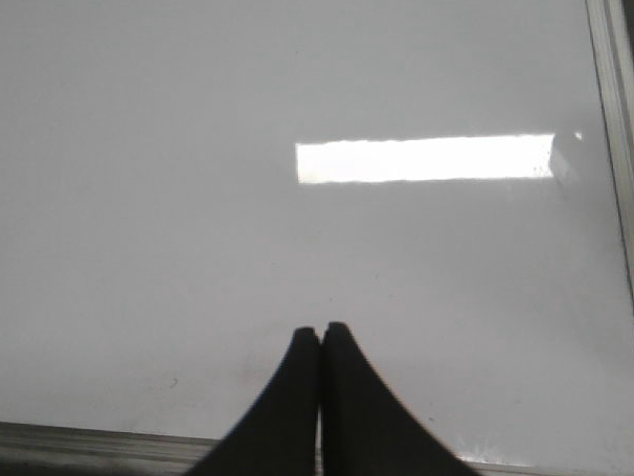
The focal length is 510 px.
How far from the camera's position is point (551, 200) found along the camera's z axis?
10.61 inches

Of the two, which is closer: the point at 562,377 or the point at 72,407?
the point at 562,377

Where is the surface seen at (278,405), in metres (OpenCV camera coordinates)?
(-0.006, 0.026, 0.081)

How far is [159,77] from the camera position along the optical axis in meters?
0.334

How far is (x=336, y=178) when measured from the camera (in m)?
0.293

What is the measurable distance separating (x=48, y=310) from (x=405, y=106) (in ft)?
0.768

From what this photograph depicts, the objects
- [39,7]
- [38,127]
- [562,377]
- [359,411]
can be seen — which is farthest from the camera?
[39,7]

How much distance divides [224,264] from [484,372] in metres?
0.146

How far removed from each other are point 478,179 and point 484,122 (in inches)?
1.41

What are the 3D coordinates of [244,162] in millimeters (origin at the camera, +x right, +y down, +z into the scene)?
(-43, -45, 305)

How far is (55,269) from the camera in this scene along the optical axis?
0.981ft

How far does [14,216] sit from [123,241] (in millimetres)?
75

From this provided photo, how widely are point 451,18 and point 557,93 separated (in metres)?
0.081

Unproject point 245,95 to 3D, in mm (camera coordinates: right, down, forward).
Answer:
(-45, -89, 320)

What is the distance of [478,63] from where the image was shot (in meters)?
0.303

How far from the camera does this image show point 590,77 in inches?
11.39

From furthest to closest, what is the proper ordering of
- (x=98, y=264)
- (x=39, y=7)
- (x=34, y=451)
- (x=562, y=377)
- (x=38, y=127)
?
(x=39, y=7) → (x=38, y=127) → (x=98, y=264) → (x=34, y=451) → (x=562, y=377)

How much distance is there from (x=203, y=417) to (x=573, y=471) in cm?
17.3

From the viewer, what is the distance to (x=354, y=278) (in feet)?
0.892

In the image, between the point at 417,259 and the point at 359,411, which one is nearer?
the point at 359,411

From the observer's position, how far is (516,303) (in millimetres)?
255

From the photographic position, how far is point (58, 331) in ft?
0.940

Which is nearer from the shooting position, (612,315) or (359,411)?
(359,411)
